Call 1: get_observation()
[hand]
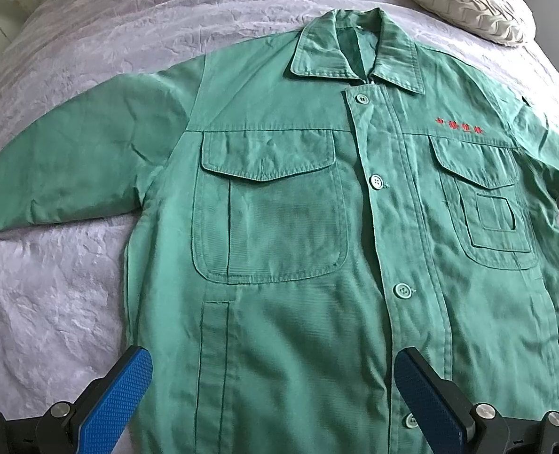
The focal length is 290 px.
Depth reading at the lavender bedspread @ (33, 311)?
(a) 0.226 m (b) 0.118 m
(a) 0.226 m

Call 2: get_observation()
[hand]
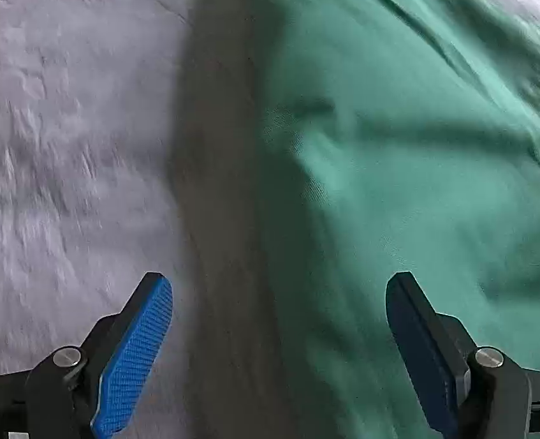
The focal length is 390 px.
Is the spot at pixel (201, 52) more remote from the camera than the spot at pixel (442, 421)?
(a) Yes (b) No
(a) Yes

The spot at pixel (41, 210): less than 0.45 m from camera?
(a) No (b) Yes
(b) Yes

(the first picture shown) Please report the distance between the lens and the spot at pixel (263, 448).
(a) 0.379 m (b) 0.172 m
(b) 0.172 m

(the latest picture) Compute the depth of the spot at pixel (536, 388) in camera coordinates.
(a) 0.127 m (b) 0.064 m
(b) 0.064 m

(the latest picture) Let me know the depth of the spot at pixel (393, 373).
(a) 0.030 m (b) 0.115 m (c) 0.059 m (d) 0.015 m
(b) 0.115 m

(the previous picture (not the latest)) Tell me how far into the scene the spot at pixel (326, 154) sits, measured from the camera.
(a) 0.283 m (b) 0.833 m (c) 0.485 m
(a) 0.283 m

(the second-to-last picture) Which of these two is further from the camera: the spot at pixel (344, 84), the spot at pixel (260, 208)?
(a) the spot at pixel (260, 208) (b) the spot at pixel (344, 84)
(b) the spot at pixel (344, 84)

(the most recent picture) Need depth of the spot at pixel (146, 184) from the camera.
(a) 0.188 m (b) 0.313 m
(a) 0.188 m

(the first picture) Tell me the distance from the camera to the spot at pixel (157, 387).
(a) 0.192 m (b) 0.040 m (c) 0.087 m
(a) 0.192 m

